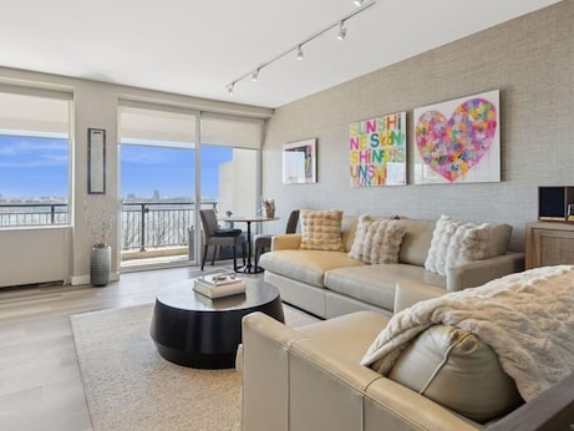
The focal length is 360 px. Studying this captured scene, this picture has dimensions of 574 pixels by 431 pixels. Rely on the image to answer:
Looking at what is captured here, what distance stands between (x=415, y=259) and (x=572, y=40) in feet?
6.69

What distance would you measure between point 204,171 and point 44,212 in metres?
2.40

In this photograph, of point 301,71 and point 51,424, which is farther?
point 301,71

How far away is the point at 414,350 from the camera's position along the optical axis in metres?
0.98

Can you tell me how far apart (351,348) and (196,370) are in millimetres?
1178

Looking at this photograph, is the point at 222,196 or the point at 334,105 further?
the point at 222,196

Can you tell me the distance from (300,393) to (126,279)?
4109 millimetres

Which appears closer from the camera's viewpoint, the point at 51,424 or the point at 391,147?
the point at 51,424

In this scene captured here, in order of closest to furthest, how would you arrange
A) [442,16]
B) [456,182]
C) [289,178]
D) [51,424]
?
[51,424] < [442,16] < [456,182] < [289,178]

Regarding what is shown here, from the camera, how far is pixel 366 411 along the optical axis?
3.02ft

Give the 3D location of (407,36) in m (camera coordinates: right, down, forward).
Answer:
(1.10, -1.65, 3.34)

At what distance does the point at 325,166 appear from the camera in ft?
16.4

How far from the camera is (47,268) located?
4.16 meters

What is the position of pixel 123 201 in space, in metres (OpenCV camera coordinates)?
(-2.48, -0.22, 5.18)

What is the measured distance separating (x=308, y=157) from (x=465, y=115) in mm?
2259

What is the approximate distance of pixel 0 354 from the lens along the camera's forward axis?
94.6 inches

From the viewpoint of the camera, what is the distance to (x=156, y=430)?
1.74m

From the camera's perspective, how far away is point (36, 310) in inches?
130

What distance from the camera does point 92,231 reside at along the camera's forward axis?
439 centimetres

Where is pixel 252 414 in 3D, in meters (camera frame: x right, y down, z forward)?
(-0.14, 0.75, 1.39)

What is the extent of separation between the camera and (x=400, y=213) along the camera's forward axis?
4.09 m

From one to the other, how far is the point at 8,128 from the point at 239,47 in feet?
10.2

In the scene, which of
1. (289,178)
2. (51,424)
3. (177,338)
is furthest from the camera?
(289,178)
